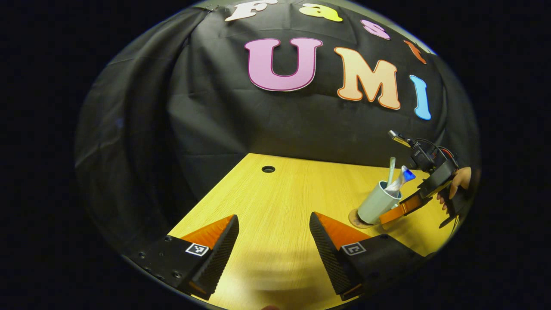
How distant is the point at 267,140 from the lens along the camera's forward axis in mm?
611

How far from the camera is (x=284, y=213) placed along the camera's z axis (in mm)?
321

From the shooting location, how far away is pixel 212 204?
12.83 inches

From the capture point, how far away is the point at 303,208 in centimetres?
34.0

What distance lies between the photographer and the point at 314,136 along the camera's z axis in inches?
22.52

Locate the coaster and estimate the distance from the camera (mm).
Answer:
(355,218), 286 mm

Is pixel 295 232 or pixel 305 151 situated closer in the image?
pixel 295 232

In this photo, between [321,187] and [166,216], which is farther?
[166,216]

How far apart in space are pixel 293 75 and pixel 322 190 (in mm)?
497

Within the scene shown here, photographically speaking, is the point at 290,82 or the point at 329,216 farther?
the point at 290,82

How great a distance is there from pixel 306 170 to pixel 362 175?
0.837 feet

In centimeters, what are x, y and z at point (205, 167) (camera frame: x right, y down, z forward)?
(-37.2, 6.2, 66.9)

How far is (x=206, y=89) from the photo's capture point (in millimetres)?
501

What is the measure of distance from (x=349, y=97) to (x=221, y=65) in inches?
22.67

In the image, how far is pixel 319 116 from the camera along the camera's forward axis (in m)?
0.53

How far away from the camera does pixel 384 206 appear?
0.22m

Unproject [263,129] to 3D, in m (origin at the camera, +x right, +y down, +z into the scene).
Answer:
(-0.050, -0.137, 0.587)

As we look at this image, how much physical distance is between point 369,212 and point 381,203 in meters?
0.04
